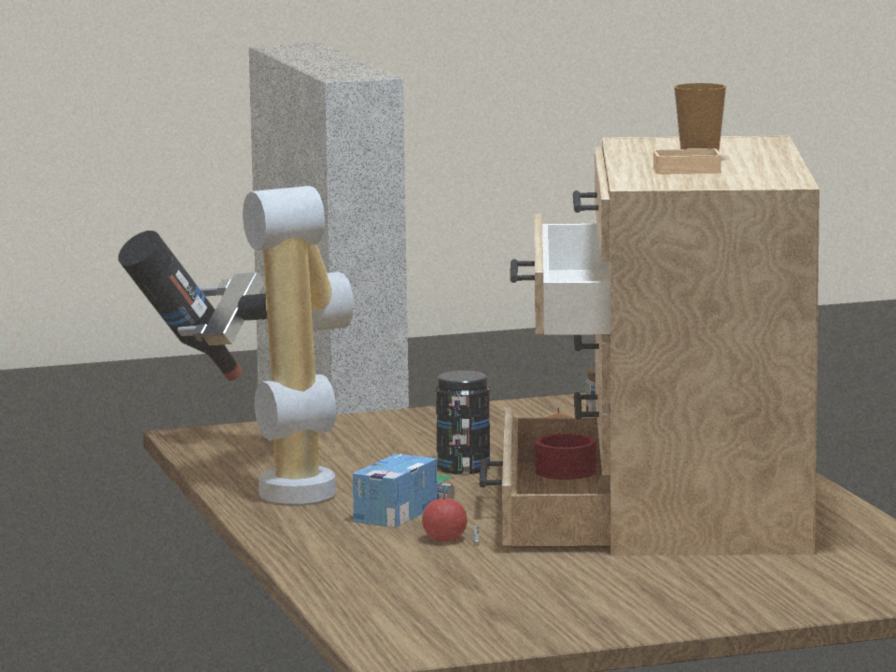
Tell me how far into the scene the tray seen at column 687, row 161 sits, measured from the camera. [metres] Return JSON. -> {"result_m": 4.23}
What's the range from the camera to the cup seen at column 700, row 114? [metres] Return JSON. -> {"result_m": 4.29}
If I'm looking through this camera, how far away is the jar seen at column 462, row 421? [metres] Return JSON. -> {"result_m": 4.62}
